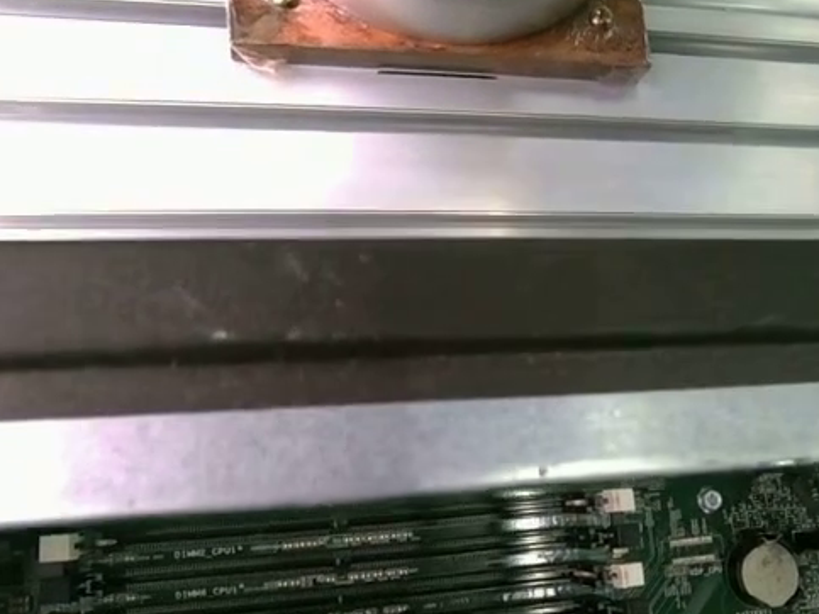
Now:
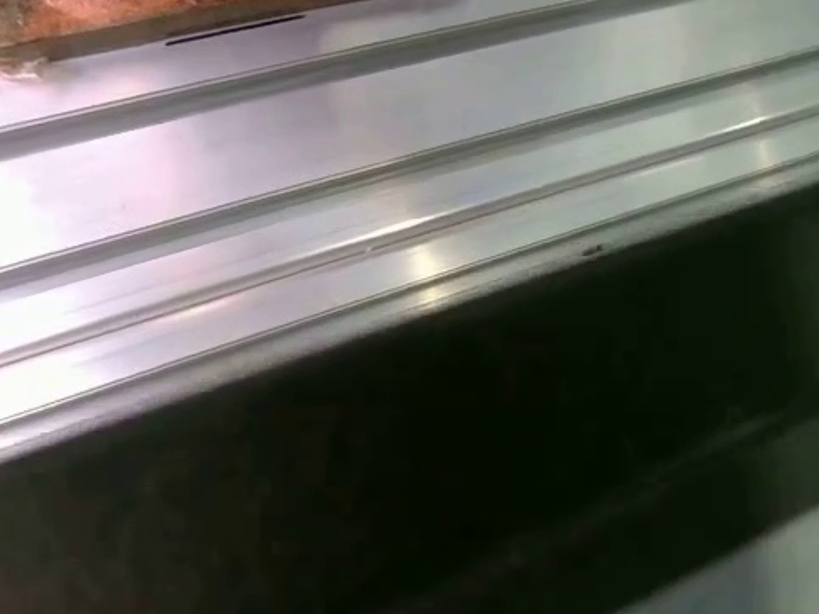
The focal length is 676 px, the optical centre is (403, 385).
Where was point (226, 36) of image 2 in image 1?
[427, 78]
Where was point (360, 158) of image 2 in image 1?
[505, 203]
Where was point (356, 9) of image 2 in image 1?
[537, 83]
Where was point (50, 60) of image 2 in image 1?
[287, 62]
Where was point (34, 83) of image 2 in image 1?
[270, 77]
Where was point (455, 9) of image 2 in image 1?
[620, 104]
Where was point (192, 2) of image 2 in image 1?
[411, 45]
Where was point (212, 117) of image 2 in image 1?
[397, 138]
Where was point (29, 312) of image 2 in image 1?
hidden
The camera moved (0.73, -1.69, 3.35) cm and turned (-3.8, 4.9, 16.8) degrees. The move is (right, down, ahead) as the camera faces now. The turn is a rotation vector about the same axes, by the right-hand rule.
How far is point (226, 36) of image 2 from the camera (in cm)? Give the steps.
In image 1: (427, 78)
Lens distortion: small
Without the rotation = (427, 78) rotated by (3.8, -4.9, -16.8) degrees = (270, 36)
Disparity in x = 270 - 226 = 44 px
Pixels from centre = 270 - 403 = -133 px
Depth = (focal length * move right - pixels from centre * move ahead) / disparity = (676 * 0.73 - (-133) * 3.35) / 44 = (493.48 - (-445.55)) / 44 = 939.03 / 44 = 21.3 cm
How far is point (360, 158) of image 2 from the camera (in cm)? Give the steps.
In image 1: (505, 203)
Lens distortion: small
Without the rotation = (505, 203) rotated by (3.8, -4.9, -16.8) degrees = (385, 142)
Disparity in x = 385 - 360 = 25 px
Pixels from centre = 385 - 403 = -18 px
Depth = (focal length * move right - pixels from centre * move ahead) / disparity = (676 * 0.73 - (-18) * 3.35) / 25 = (493.48 - (-60.3)) / 25 = 553.78 / 25 = 22.2 cm
